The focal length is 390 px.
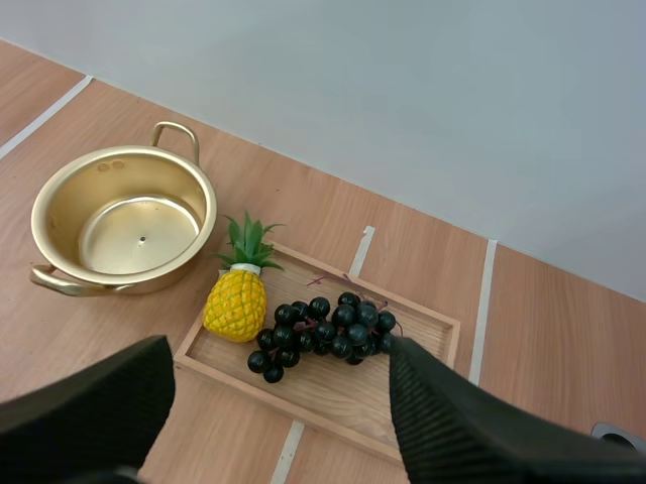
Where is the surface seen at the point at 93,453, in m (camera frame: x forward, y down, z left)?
(0.078, 0.042, 0.047)

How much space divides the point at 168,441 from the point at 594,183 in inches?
19.53

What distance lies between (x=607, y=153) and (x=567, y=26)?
14.0 centimetres

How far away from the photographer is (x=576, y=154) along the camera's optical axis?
0.394 meters

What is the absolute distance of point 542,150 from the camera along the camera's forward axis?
403 millimetres

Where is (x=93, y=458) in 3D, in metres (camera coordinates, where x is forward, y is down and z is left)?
(0.078, 0.043, 0.047)

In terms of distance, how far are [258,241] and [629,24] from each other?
0.355 meters

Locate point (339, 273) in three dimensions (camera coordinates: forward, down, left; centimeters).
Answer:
(44.1, 3.1, -1.6)

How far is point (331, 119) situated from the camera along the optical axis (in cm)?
46.6

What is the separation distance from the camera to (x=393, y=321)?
1.300ft

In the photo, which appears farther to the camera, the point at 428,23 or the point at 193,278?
the point at 193,278

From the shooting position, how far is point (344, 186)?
0.538 m

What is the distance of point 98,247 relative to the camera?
424mm

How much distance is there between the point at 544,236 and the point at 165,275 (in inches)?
17.72

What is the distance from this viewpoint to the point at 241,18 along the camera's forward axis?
1.320ft

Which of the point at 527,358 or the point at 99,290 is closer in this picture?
the point at 99,290

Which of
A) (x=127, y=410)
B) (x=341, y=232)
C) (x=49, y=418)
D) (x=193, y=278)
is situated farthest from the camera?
(x=341, y=232)

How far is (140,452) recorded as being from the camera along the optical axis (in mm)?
97

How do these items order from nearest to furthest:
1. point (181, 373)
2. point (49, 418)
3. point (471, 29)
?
1. point (49, 418)
2. point (471, 29)
3. point (181, 373)

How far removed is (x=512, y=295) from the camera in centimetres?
49.5

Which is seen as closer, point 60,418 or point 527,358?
point 60,418

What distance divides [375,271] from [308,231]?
3.84 inches

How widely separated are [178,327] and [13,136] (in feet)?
1.095
